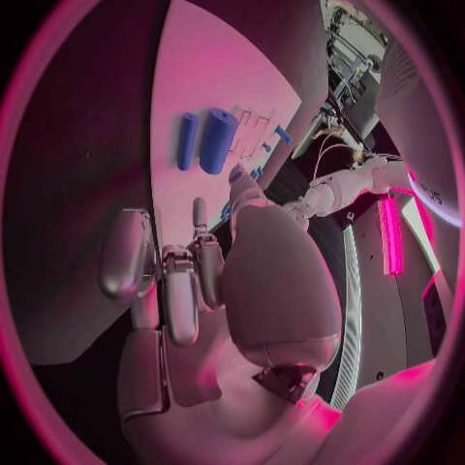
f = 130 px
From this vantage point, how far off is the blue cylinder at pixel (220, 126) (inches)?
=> Roughly 4.5 in from the viewpoint.
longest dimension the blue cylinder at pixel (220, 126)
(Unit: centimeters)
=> 6.1 cm.
